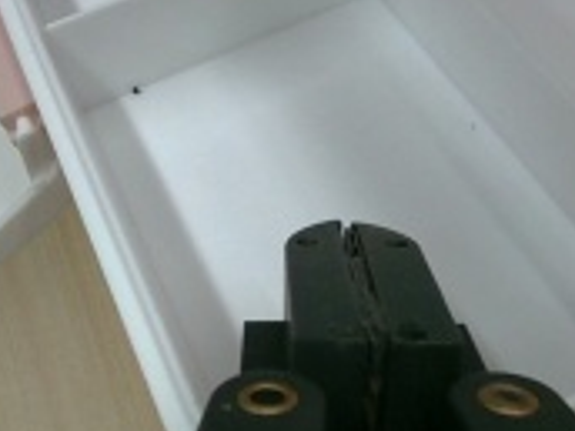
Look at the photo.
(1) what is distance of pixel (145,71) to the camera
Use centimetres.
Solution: 15.9 centimetres.
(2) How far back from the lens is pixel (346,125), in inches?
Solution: It's 6.0 inches away.
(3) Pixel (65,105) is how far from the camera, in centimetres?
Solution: About 12.9 centimetres.
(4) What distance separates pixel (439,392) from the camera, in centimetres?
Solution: 7.6 centimetres.
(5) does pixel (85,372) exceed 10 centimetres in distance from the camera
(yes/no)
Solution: Yes.
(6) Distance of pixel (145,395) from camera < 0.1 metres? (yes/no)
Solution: No.
